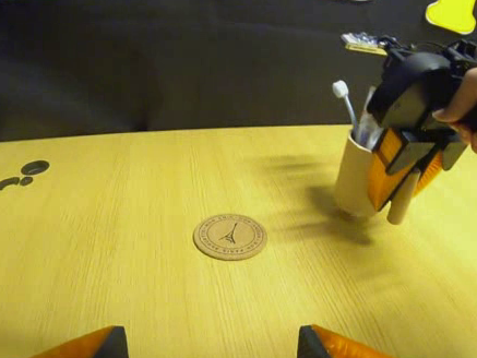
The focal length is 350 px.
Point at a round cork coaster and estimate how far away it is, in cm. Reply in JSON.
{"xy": [229, 235], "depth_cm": 42.5}
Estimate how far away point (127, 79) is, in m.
0.596
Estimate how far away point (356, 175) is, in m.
0.417
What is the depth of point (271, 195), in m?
0.505
